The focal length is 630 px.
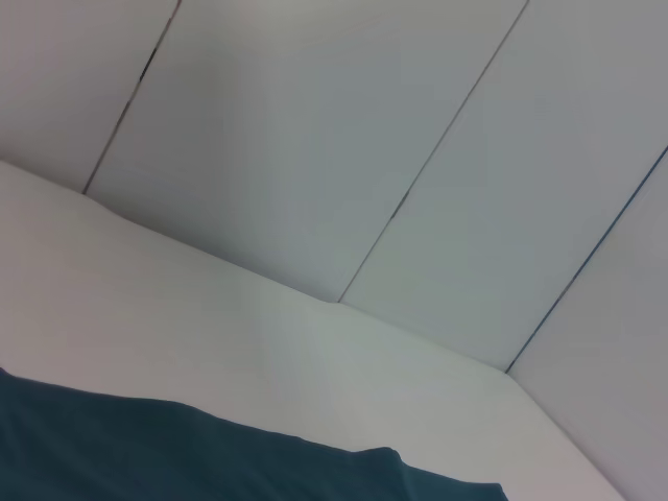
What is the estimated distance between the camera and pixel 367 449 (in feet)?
2.034

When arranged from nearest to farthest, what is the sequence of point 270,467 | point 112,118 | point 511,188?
1. point 270,467
2. point 112,118
3. point 511,188

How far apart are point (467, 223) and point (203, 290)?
45.5cm

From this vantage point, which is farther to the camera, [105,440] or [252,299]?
[252,299]

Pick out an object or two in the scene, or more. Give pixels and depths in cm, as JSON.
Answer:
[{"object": "panelled wall", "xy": [346, 136], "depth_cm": 86.8}, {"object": "shirt", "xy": [189, 455], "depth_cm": 44.6}, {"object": "bench", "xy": [208, 324], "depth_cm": 67.4}]

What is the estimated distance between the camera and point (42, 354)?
1.567ft

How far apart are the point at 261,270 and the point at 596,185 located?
1.870 feet

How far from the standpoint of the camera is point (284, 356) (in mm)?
706

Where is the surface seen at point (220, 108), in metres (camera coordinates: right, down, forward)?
(-0.133, -0.185, 0.800)

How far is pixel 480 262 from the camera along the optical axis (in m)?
1.043

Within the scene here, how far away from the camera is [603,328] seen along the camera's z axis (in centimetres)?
105.2

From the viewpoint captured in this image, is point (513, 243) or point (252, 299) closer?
point (252, 299)

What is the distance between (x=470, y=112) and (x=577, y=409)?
513 millimetres

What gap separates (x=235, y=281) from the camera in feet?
2.720

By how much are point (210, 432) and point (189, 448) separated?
3.0cm

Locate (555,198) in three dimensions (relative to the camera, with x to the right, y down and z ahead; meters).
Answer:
(0.370, -0.091, 1.035)

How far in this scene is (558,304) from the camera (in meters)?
1.141

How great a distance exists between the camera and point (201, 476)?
0.433m
